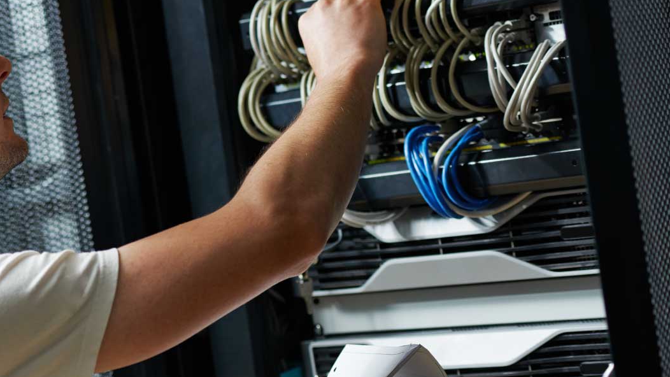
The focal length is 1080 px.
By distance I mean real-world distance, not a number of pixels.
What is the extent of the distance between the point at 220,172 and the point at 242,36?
0.68 ft

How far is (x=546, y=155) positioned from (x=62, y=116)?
27.1 inches

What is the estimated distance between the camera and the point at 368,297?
1.61 metres

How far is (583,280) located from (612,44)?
0.65 meters

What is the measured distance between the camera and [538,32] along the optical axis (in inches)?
56.3

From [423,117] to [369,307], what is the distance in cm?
31

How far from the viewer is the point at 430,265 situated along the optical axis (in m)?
1.55

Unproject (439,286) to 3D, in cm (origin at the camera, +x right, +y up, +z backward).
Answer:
(15, -14, -156)

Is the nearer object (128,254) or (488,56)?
(128,254)

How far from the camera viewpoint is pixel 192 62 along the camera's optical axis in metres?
1.63

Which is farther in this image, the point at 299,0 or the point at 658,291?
the point at 299,0

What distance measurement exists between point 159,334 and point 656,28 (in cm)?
49

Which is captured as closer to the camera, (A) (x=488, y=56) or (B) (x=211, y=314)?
(B) (x=211, y=314)

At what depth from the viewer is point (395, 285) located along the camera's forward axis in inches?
61.9

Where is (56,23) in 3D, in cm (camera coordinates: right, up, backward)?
(-41, 24, -156)

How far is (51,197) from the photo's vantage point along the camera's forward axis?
1.56 meters

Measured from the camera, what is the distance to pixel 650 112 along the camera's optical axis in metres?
0.92

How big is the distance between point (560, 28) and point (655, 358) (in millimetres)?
644

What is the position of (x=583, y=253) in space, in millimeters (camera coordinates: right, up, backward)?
(324, -85, -1457)

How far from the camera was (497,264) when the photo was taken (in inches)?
59.3

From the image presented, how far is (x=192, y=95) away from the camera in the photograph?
1634mm
